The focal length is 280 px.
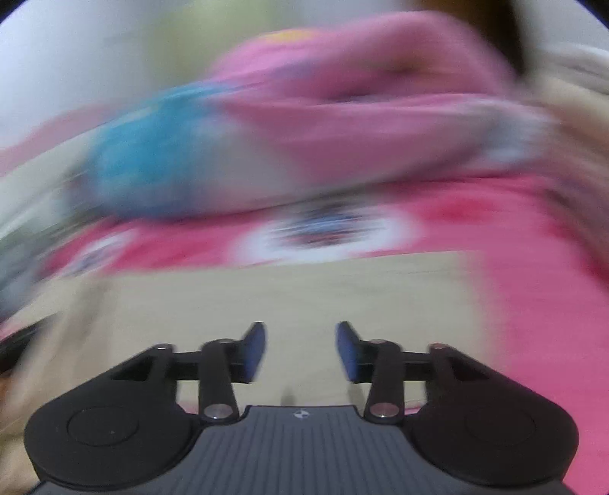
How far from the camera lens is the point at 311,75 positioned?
47.6 centimetres

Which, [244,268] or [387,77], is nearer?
[244,268]

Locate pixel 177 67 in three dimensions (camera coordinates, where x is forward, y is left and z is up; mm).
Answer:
(1795, 1021, 1590)

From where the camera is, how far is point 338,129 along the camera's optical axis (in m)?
0.369

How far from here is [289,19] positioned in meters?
1.555

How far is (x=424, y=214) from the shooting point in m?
0.370

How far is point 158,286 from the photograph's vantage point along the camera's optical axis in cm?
37.5

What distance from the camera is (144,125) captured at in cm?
48.6

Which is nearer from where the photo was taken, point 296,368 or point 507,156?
point 296,368

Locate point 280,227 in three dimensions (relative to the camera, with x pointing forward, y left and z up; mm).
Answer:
(446, 31, 51)

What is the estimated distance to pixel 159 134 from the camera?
0.451 metres

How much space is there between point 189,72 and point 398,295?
96.47 inches

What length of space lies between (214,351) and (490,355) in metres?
0.199

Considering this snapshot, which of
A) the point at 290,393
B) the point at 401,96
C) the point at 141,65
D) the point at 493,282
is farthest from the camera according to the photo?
the point at 141,65

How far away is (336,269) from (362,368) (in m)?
0.209

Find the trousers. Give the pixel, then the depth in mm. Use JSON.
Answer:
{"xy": [304, 293], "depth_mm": 282}

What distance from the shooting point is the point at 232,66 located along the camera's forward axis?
0.592m

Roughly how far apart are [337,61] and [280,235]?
35.5 centimetres
